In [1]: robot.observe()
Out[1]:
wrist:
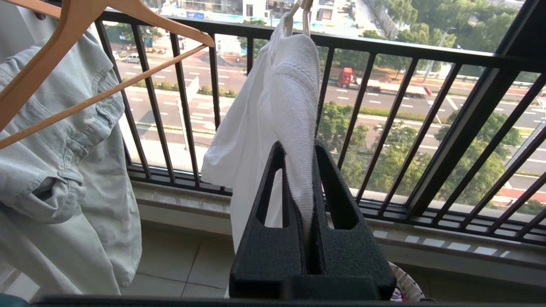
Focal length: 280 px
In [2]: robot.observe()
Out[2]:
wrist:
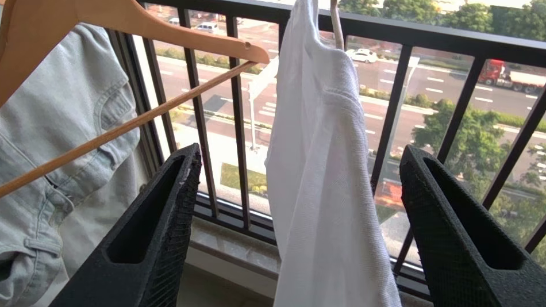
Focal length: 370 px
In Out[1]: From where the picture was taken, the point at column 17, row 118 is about 42.5 centimeters away.
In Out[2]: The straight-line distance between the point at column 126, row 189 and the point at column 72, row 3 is 43.0 centimeters.
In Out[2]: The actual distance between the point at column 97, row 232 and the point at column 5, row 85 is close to 41.9 centimeters.
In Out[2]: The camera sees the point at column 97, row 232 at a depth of 61.9 centimeters.
